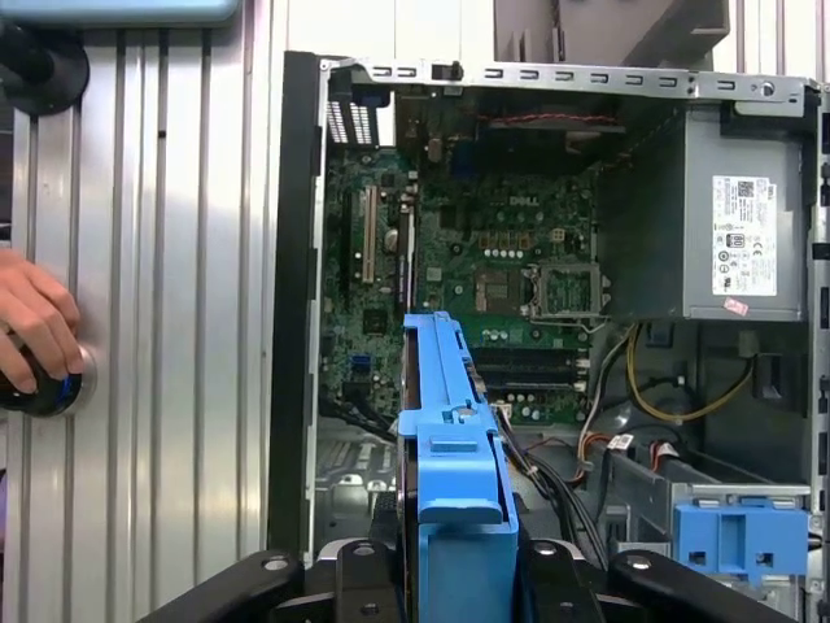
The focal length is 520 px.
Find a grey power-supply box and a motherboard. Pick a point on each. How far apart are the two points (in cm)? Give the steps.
Grey power-supply box: pixel (702, 208), depth ≈ 33.2 cm
Motherboard: pixel (490, 249), depth ≈ 46.9 cm
Difference in the image plane ≈ 11.7 cm
Depth difference = 46.9 − 33.2 = 13.7 cm
Total distance = √(difference in the image plane² + depth difference²) = √(11.7² + 13.7²) = 18.0 cm
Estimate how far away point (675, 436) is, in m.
0.45
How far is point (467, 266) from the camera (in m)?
0.47
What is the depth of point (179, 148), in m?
0.49
